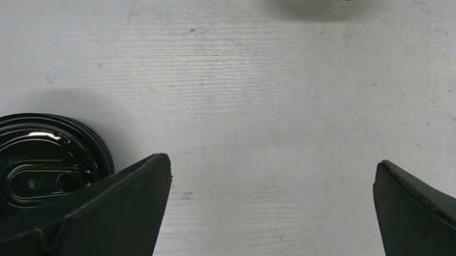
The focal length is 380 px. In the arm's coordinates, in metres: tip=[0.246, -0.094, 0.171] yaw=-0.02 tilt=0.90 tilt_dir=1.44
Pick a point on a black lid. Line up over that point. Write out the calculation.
Black lid: at (35, 158)
Going straight down, the gripper lands at: (250, 144)
Gap right in the image ≈ -0.141 m
Gap up in the image ≈ -0.008 m
Image right, in the arm's axes = (cos(yaw), sin(yaw)) = (cos(-0.02), sin(-0.02)) = (1.000, -0.020)
Image up, in the arm's axes = (-sin(yaw), cos(yaw)) = (0.020, 1.000)
Move = gap right * image right + gap up * image up = -0.141 * (1.000, -0.020) + (-0.008) * (0.020, 1.000) = (-0.141, -0.005) m
Target = tip + move = (0.246, -0.094) + (-0.141, -0.005) = (0.105, -0.099) m
Length of the move = sqrt((-0.141)^2 + (-0.005)^2) = 0.141 m
Lined up before the move (within 0.02 m)? 0.141 >= 0.02, so no
